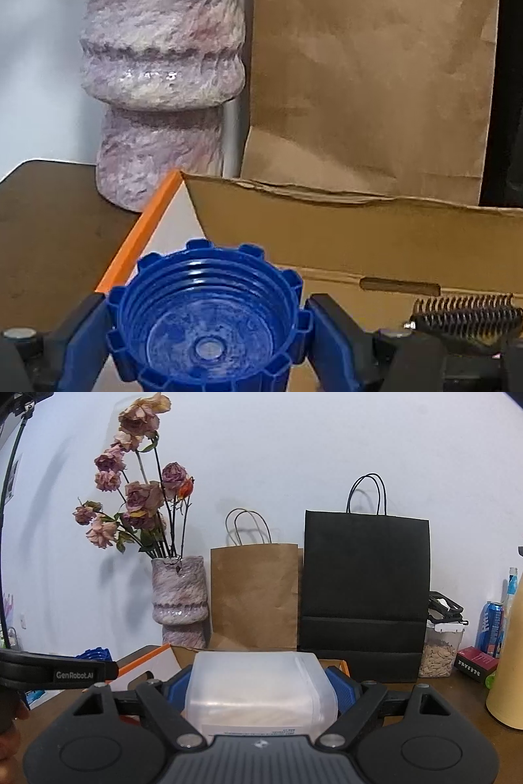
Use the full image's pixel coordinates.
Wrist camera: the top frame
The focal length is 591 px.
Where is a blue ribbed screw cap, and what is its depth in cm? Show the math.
Location: (206, 338)
Endpoints: (110, 355), (305, 307)
Apparent size = sqrt((305 - 110)**2 + (355 - 307)**2) = 201 px
Real size ~ 4.7 cm
Distance = focal length * real size / apparent size = 591 * 4.7 / 201 = 13.8 cm
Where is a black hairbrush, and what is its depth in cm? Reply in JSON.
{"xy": [465, 313], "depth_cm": 33.3}
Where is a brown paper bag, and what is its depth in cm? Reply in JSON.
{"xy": [372, 62], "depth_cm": 45.4}
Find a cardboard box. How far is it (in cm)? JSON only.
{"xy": [403, 244], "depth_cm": 38.5}
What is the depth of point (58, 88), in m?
0.583
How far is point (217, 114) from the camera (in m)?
0.487
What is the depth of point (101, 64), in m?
0.436
